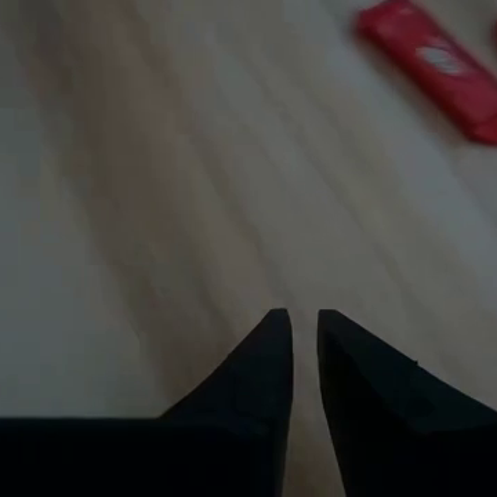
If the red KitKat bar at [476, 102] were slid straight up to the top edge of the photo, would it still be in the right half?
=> Yes.
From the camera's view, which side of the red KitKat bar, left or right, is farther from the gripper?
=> Right.
